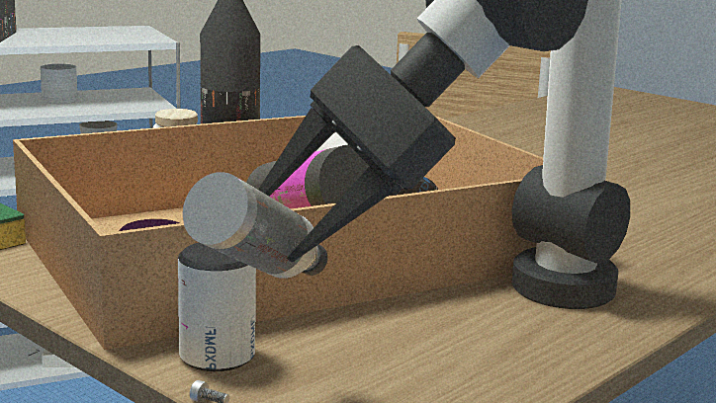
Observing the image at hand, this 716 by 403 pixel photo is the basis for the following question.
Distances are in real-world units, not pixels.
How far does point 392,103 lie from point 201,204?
0.17 meters

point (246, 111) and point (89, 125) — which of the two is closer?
point (246, 111)

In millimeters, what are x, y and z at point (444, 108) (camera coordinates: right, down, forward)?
(230, -248, 2758)

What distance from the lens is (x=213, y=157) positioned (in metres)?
1.47

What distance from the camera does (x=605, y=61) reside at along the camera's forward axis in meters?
1.11

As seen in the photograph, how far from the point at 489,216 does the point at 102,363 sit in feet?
1.56

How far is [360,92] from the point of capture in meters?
0.85

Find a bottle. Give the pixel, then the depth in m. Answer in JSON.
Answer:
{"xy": [249, 226], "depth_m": 0.800}

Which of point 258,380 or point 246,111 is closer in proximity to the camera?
point 258,380

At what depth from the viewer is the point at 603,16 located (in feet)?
3.60

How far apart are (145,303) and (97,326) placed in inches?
2.17

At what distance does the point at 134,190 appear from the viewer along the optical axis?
1.43 m

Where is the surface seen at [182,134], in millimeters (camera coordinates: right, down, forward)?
(-242, -92, 1436)

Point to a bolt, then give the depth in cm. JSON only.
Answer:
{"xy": [205, 393], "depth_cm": 93.4}

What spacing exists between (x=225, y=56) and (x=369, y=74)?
668 millimetres

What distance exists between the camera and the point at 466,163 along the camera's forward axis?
149.1 cm

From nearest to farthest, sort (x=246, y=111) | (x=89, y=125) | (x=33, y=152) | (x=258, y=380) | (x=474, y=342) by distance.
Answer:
(x=258, y=380), (x=474, y=342), (x=33, y=152), (x=246, y=111), (x=89, y=125)

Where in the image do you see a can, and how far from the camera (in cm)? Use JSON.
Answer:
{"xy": [216, 309], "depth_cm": 97.7}

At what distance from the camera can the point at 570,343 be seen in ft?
3.58

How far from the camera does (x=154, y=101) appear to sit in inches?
103.24
